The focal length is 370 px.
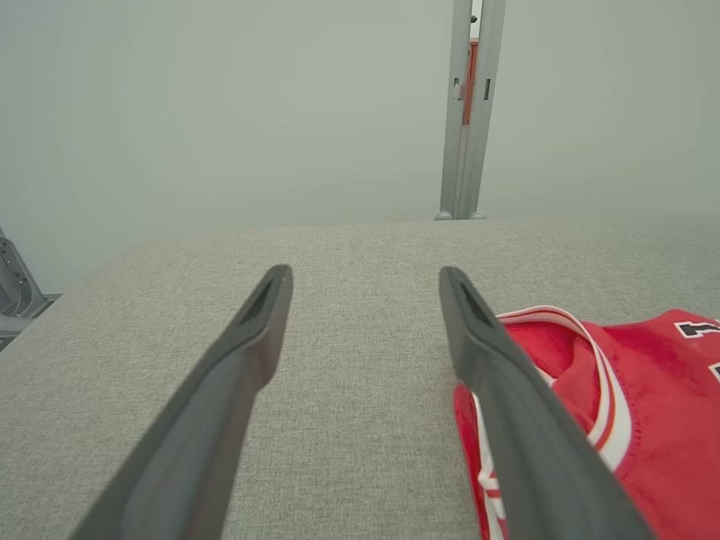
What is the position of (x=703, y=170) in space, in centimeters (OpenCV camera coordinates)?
(69.2, -20.0, 71.2)

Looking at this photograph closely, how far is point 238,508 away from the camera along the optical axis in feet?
0.62

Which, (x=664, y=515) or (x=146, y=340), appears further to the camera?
(x=146, y=340)

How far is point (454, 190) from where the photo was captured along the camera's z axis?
75.6cm

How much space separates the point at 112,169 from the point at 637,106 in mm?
1013

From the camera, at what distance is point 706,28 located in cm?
57.7

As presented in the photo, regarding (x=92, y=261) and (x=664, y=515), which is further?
(x=92, y=261)

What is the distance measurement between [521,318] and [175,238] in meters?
0.41

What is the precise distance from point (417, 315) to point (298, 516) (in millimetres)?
163

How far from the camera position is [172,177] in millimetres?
731

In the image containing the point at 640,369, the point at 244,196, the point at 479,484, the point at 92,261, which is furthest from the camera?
the point at 92,261

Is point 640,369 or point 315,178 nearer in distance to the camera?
point 640,369

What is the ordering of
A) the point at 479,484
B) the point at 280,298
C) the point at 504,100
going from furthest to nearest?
1. the point at 504,100
2. the point at 479,484
3. the point at 280,298

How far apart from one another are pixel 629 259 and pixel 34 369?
1.770 feet

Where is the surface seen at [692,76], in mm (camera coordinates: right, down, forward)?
(594, -344, 619)

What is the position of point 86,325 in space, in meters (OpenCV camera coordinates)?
(-0.246, 0.050, 0.324)

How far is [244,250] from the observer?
1.373 ft

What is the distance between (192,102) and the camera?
0.66 metres

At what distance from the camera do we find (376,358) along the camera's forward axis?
264 millimetres

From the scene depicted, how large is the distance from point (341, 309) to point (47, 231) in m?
0.84

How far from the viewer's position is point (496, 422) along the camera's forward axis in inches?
2.85

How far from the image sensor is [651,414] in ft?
0.62

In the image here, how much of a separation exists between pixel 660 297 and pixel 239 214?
0.71m
